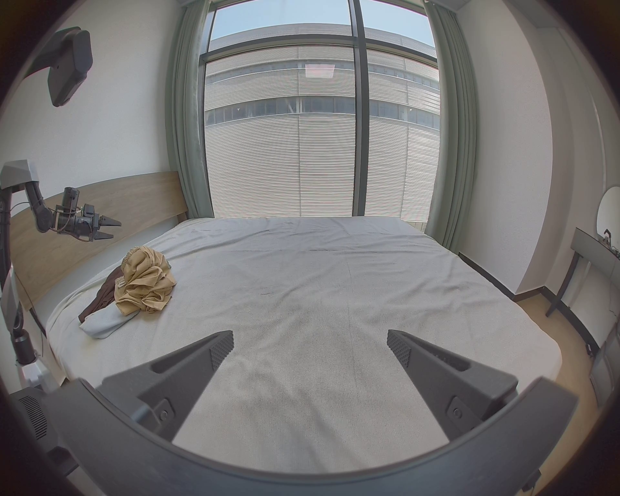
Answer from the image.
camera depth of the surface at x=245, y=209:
149.9 centimetres
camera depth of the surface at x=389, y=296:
46.7 centimetres
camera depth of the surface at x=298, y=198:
147.1 centimetres
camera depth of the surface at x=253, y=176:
138.7 centimetres
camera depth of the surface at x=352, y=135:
125.6 centimetres
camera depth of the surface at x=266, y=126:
122.1 centimetres
